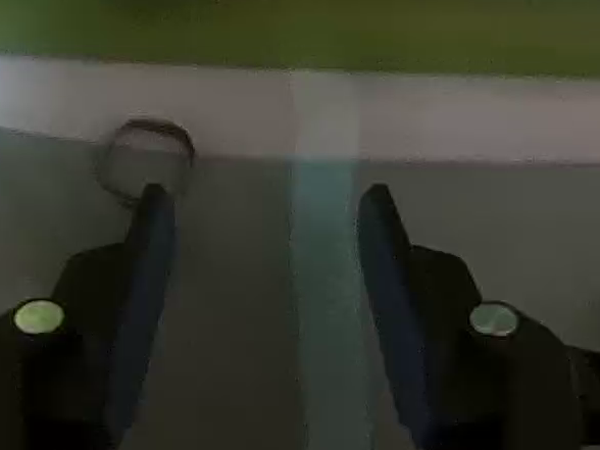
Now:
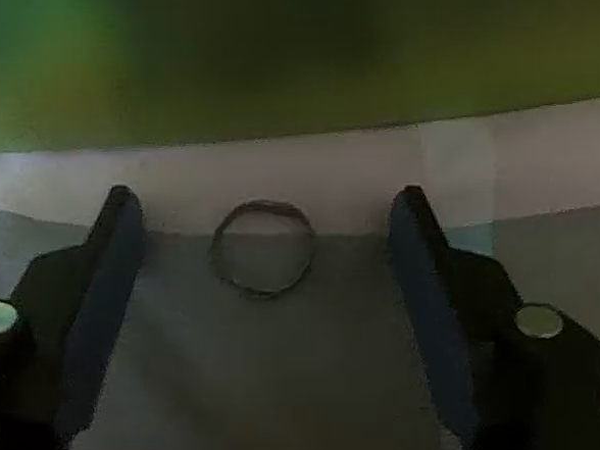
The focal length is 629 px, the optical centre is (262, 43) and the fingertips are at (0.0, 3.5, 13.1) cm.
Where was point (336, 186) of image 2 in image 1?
[213, 113]
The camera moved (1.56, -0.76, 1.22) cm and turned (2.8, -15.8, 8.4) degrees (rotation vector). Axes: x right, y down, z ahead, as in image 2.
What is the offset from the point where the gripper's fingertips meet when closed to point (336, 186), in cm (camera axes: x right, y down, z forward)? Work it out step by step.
In image 1: (213, 113)
Lens distortion: small
With the camera's turn undone = (213, 113) rotated by (-2.8, 15.8, -8.4) degrees = (401, 140)
Parallax in x = 401 - 336 = 65 px
Pixels from centre = 401 - 262 = 139 px
Depth = (focal length × move right - pixels from centre × move ahead) / parallax = (629 × 1.56 - 139 × 1.22) / 65 = (981.24 - 169.58) / 65 = 811.66 / 65 = 12.5 cm
Right of the camera = (x - centre x) × depth / focal length = (336 - 262) × 12.5 / 629 = 1.5 cm
Down from the camera = (y - centre y) × depth / focal length = (186 - 43) × 12.5 / 629 = 2.8 cm
Offset = (right, down, depth) - fingertips = (1.5, 2.8, 12.5) - (0.0, 3.5, 13.1) = (1.5, -0.7, -0.6) cm
Between the fingers? yes
